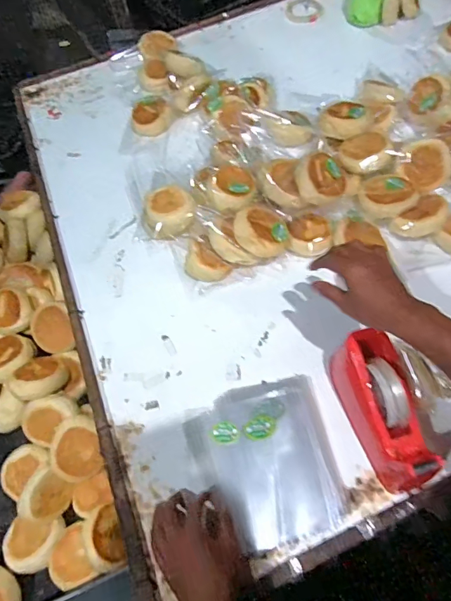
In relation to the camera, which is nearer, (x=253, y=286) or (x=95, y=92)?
(x=253, y=286)

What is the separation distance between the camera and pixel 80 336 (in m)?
0.727

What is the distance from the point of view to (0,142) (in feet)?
5.180

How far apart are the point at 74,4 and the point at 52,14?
0.127 meters

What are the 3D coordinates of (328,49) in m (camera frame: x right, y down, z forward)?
(0.266, -0.648, 1.058)

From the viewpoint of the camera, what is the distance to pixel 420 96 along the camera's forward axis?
85.9 centimetres

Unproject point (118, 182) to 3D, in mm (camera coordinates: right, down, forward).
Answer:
(-224, -250, 885)

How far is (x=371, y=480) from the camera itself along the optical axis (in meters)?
0.579

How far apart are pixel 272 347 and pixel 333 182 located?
306 mm

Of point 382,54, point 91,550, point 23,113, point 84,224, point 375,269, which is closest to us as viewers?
point 375,269

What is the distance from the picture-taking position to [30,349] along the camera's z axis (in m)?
0.831

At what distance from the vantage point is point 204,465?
61.1cm

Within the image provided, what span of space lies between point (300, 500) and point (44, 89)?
1150mm

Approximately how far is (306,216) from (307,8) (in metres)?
0.833

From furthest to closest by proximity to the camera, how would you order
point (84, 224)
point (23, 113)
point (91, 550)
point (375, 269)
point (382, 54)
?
1. point (23, 113)
2. point (382, 54)
3. point (84, 224)
4. point (91, 550)
5. point (375, 269)

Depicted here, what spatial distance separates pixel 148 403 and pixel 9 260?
51.9 cm

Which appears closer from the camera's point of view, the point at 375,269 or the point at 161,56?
the point at 375,269

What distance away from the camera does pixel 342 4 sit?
1183mm

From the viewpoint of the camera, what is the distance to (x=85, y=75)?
1.139 metres

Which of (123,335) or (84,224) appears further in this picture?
(84,224)

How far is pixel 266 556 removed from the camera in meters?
0.542

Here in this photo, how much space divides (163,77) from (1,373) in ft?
2.552

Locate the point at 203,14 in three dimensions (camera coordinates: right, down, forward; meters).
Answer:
(-0.087, -1.150, 1.657)
